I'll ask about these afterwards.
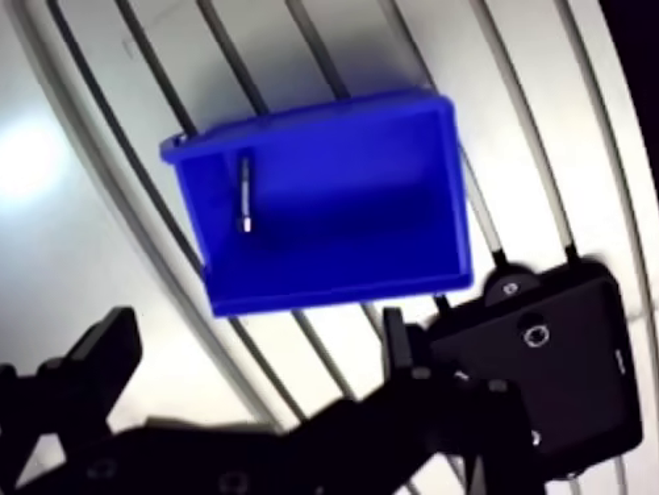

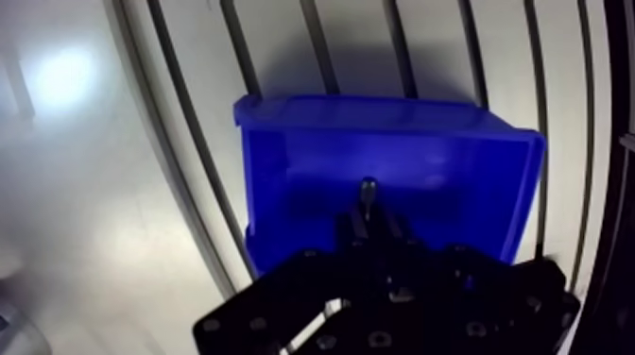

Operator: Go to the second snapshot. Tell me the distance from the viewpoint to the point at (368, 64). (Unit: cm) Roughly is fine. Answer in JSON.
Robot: {"value_cm": 22}
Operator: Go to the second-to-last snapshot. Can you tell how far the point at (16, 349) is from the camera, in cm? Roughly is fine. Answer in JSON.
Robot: {"value_cm": 42}
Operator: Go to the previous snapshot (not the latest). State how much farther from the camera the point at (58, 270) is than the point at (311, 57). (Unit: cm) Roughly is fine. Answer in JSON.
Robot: {"value_cm": 8}
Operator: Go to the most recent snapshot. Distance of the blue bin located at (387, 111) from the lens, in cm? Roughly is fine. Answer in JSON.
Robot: {"value_cm": 19}
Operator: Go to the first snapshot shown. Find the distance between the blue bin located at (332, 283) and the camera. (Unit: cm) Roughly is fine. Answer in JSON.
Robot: {"value_cm": 29}
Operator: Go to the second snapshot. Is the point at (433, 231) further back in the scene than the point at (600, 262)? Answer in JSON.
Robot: {"value": false}
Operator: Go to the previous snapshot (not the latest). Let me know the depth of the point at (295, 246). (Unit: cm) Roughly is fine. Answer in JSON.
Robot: {"value_cm": 33}
